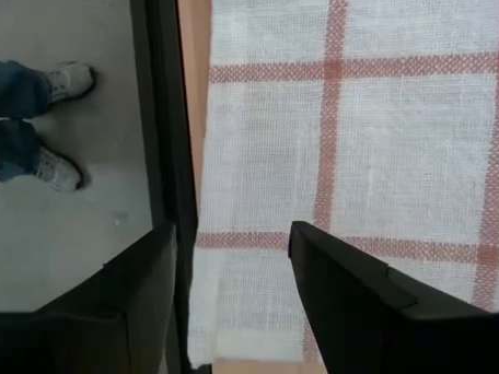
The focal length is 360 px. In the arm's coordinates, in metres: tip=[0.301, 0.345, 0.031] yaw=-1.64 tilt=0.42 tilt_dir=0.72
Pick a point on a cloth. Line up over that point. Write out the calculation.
Cloth: at (381, 138)
Where the gripper would land: (255, 219)
Error right in the picture ≈ 0.045 m
Error up in the picture ≈ 0.032 m
Picture right, in the arm's axes = (cos(yaw), sin(yaw)) = (cos(-1.64), sin(-1.64)) = (-0.069, -0.998)
Picture up, in the arm's axes = (-sin(yaw), cos(yaw)) = (0.998, -0.069)
Move = error right × picture right + error up × picture up = 0.045 × (-0.069, -0.998) + 0.032 × (0.998, -0.069) = (0.029, -0.047) m
Goal = tip + move = (0.301, 0.345) + (0.029, -0.047) = (0.330, 0.298) m
Length of the move = √(0.029² + (-0.047)²) = 0.055 m
Already lined up (within 0.02 m)? 0.055 ≥ 0.02, so no
